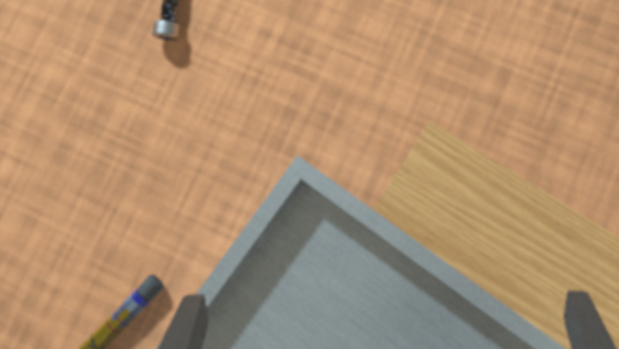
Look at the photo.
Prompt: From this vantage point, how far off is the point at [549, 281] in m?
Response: 0.337 m

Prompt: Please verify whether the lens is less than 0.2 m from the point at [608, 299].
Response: nope

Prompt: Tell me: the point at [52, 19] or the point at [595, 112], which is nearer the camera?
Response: the point at [595, 112]

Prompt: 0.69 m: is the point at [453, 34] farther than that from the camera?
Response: nope

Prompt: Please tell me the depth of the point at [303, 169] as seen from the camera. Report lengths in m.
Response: 0.345 m

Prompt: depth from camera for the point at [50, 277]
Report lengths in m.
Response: 0.378 m

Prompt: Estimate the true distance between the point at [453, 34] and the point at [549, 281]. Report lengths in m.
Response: 0.122 m

